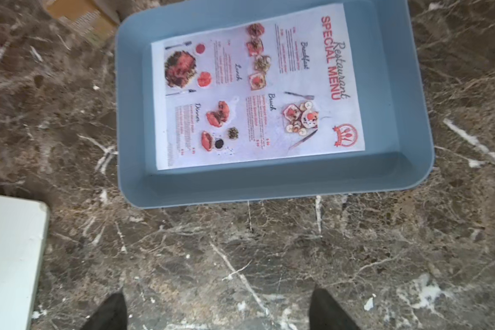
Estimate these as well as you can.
(1) What's the depth to the menu located at (x=257, y=93)?
Solution: Around 292 mm
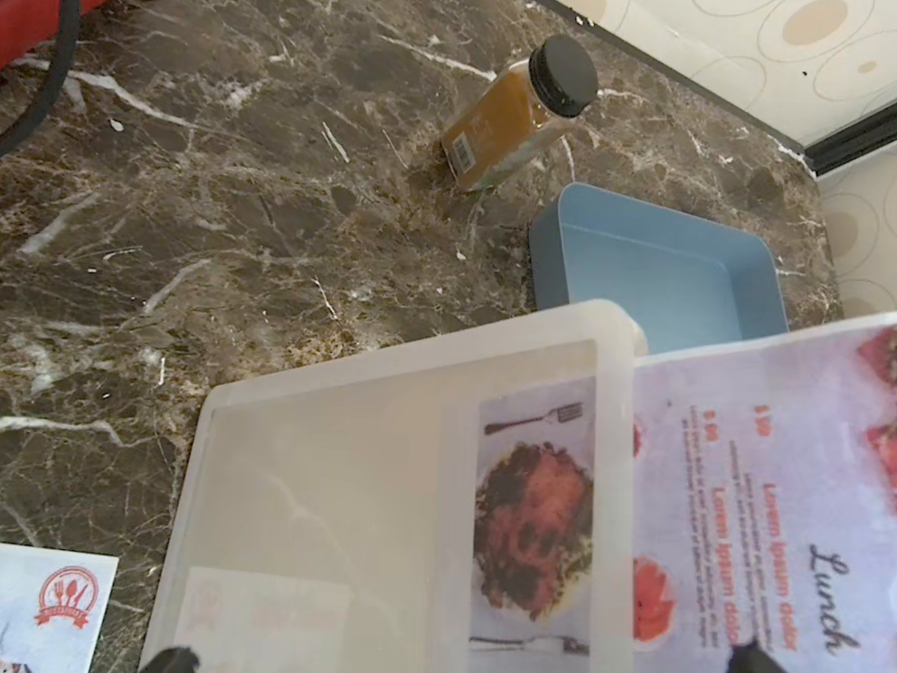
(2) What's the depth to the blue-grey tray?
Solution: Around 545 mm
